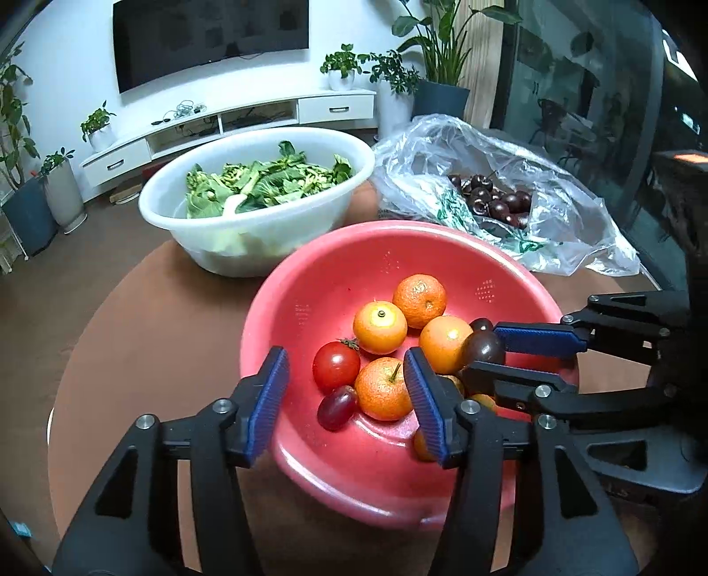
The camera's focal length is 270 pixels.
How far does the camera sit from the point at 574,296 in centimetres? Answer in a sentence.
In this image, the depth of the point at 574,296 is roughly 22.7 cm.

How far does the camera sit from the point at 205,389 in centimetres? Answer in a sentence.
In this image, the depth of the point at 205,389 is roughly 16.4 cm.

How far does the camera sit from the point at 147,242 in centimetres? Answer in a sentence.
In this image, the depth of the point at 147,242 is roughly 105.9 cm.

